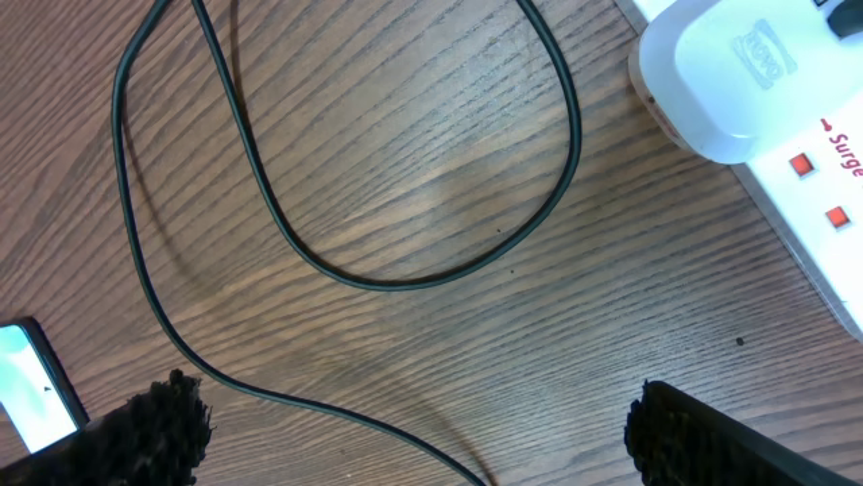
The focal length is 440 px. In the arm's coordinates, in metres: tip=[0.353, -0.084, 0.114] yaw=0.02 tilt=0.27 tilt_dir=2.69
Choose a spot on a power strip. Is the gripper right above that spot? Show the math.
Power strip: at (801, 181)
Where the gripper would land: (491, 239)
Gap right in the image ≈ 0.106 m
Gap up in the image ≈ 0.037 m
Image right, in the arm's axes = (cos(yaw), sin(yaw)) = (cos(0.02), sin(0.02)) = (1.000, 0.020)
Image up, in the arm's axes = (-sin(yaw), cos(yaw)) = (-0.020, 1.000)
Move = gap right · image right + gap up · image up = 0.106 · (1.000, 0.020) + 0.037 · (-0.020, 1.000) = (0.105, 0.039) m
Goal = tip + move = (0.353, -0.084) + (0.105, 0.039) = (0.458, -0.045) m
Distance to move = √(0.105² + 0.039²) = 0.112 m
Lined up (within 0.02 m)? 0.112 ≥ 0.02, so no
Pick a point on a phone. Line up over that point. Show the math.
Phone: at (41, 402)
Where the gripper would land: (491, 239)
Gap right in the image ≈ -0.332 m
Gap up in the image ≈ -0.156 m
Image right, in the arm's axes = (cos(yaw), sin(yaw)) = (cos(0.02), sin(0.02)) = (1.000, 0.020)
Image up, in the arm's axes = (-sin(yaw), cos(yaw)) = (-0.020, 1.000)
Move = gap right · image right + gap up · image up = -0.332 · (1.000, 0.020) + (-0.156) · (-0.020, 1.000) = (-0.329, -0.163) m
Goal = tip + move = (0.353, -0.084) + (-0.329, -0.163) = (0.024, -0.247) m
Distance to move = √((-0.329)² + (-0.163)²) = 0.367 m
Lined up to begin with (within 0.02 m)? 0.367 ≥ 0.02, so no
